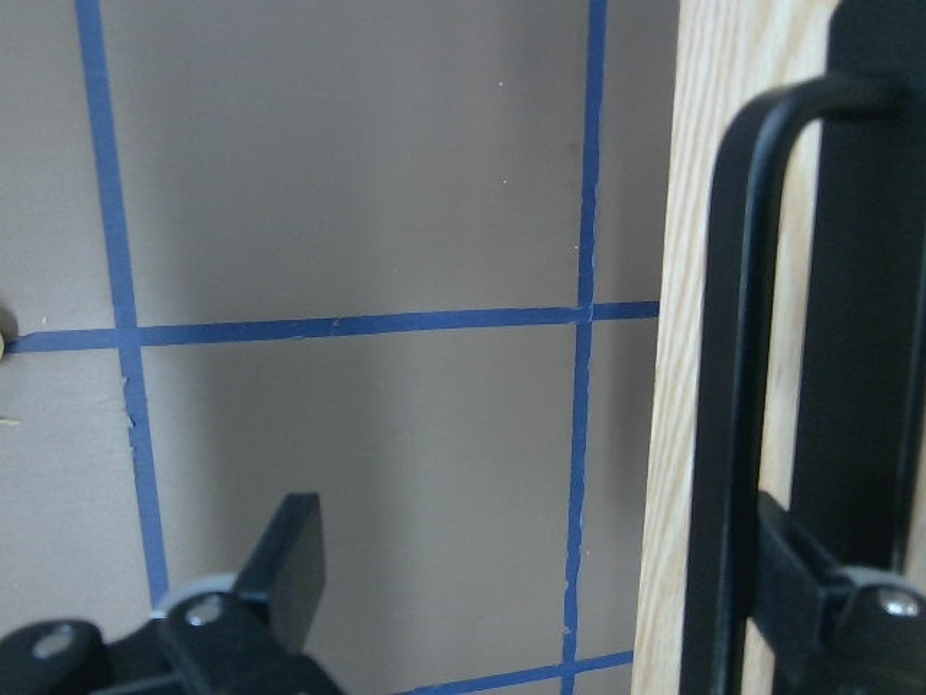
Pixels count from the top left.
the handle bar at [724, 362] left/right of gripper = right
